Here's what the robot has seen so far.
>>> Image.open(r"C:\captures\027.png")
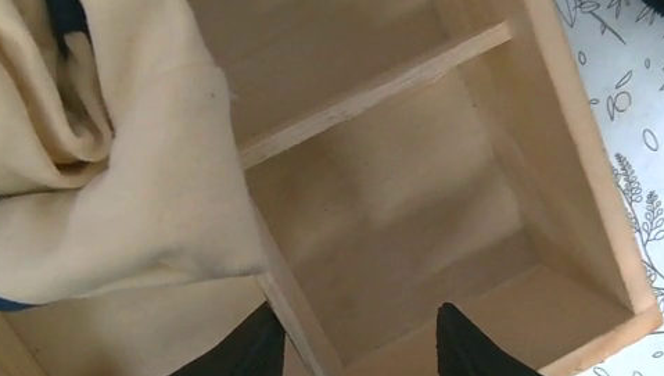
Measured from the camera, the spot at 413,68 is 5.2 inches away.
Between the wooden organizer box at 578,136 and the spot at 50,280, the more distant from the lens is the wooden organizer box at 578,136.
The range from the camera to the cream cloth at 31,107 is 4.1 inches.
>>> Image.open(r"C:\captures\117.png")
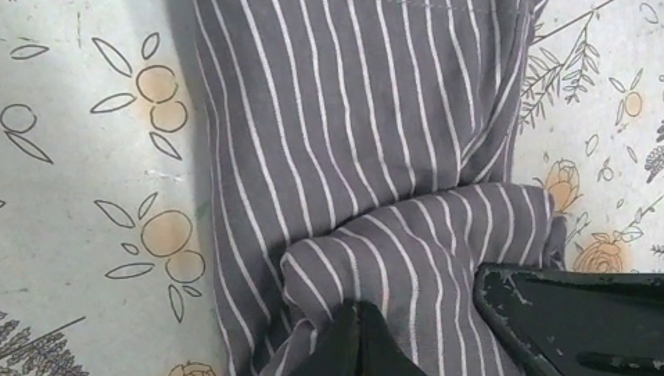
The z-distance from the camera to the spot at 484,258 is 6.3 inches.
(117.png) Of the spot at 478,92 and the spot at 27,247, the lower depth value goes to the spot at 27,247.
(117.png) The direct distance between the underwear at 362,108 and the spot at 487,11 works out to 1.9 inches.
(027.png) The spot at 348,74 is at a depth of 6.8 inches.
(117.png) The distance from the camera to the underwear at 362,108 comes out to 6.2 inches.
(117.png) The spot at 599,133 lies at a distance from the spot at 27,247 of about 7.3 inches.
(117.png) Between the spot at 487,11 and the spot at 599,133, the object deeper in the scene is the spot at 599,133.
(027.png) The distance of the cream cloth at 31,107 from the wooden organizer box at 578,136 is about 4.3 inches.
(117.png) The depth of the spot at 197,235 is 6.1 inches.
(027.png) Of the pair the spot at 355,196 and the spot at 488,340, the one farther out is the spot at 355,196.
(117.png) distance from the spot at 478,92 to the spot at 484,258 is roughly 1.9 inches
